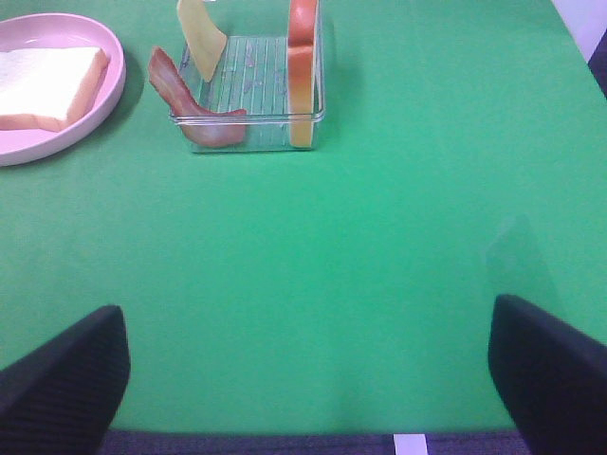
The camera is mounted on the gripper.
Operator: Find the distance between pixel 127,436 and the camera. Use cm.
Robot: Somewhere near 30.7 cm.
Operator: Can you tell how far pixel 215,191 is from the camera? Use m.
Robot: Roughly 0.414 m.
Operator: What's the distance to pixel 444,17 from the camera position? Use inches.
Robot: Roughly 21.3 in.
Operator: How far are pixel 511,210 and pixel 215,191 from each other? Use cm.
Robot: Estimated: 24.9 cm.
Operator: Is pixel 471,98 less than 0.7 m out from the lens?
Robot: yes
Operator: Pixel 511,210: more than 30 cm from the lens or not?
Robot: yes
